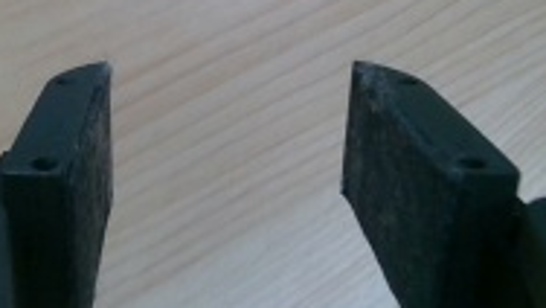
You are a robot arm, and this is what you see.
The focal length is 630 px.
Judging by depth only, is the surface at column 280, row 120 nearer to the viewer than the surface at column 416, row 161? No
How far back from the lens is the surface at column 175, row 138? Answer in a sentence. The surface at column 175, row 138 is at a depth of 8.6 inches.
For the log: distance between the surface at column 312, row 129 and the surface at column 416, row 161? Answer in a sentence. In the real scene, the surface at column 312, row 129 and the surface at column 416, row 161 are separated by 5.5 inches, point to point.
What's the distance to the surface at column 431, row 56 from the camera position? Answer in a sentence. The surface at column 431, row 56 has a depth from the camera of 9.6 inches.
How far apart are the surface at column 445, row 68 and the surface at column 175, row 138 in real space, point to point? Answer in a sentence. The distance separating the surface at column 445, row 68 and the surface at column 175, row 138 is roughly 4.0 inches.
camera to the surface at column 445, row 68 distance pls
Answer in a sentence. Measured from the camera, the surface at column 445, row 68 is 9.5 inches away.
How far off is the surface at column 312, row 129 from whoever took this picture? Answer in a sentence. Along the camera's viewing axis, the surface at column 312, row 129 is 8.8 inches out.
